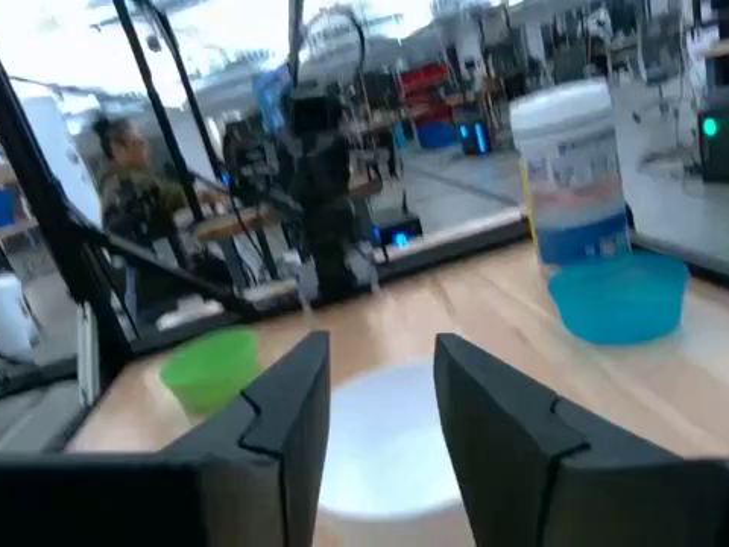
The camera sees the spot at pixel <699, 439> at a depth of 32.5 centimetres.
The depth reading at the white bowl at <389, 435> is 38.8 centimetres.
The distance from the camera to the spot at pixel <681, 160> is 403.6 centimetres.
